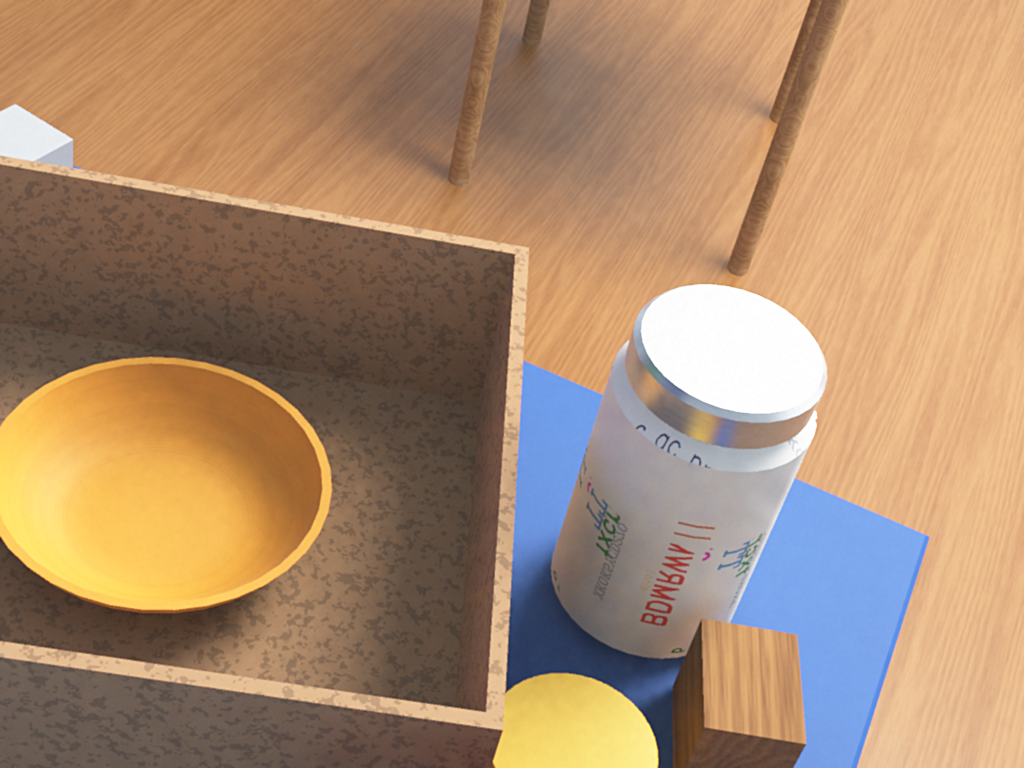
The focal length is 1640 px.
The bowl at (160, 484) is at a depth of fifty-five centimetres.
The block at (738, 699) is at a depth of forty-nine centimetres.
The jar at (686, 467) is at a depth of forty-eight centimetres.
Point (691, 118) is at a depth of two hundred thirty-five centimetres.
Point (344, 206) is at a depth of two hundred six centimetres.
Point (777, 647) is at a depth of fifty-one centimetres.
Point (739, 79) sits two hundred forty-five centimetres from the camera.
